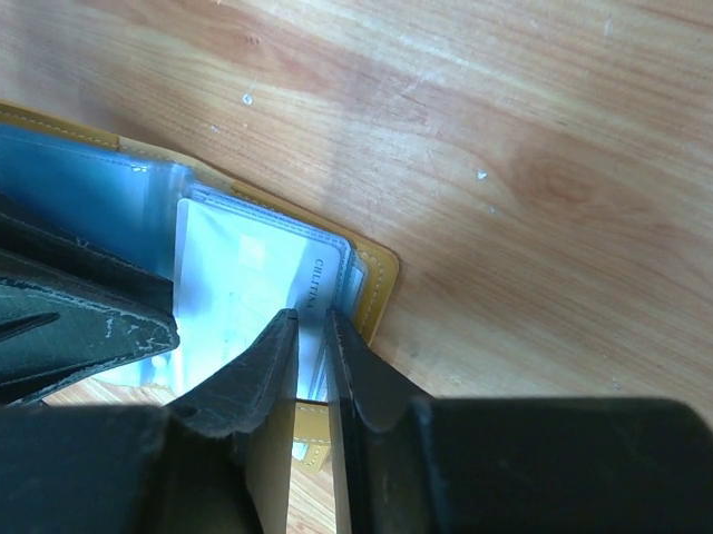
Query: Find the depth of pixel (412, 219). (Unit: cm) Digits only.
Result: 12.8
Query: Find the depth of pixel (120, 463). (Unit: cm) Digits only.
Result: 3.0
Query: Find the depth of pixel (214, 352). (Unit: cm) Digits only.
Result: 17.2
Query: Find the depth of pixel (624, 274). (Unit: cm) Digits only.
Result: 11.1
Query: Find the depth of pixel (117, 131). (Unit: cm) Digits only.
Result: 16.3
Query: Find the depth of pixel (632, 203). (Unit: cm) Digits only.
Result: 10.5
